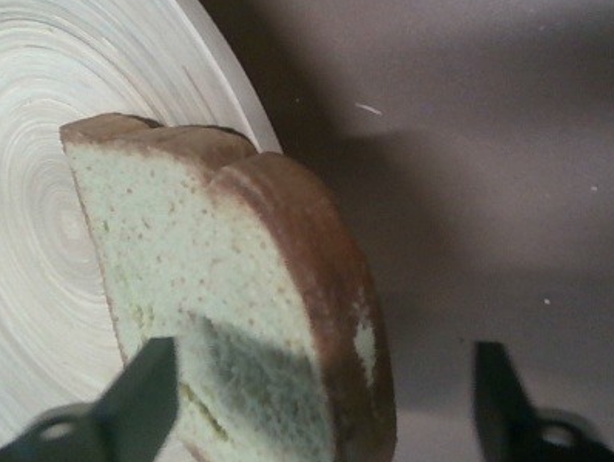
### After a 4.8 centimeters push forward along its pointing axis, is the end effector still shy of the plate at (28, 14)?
yes

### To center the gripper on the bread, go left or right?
left

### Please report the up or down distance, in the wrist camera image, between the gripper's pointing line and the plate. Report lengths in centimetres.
up by 10.3 centimeters

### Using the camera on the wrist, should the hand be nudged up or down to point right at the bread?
up

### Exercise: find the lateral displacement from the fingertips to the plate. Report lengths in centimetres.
left by 12.1 centimeters

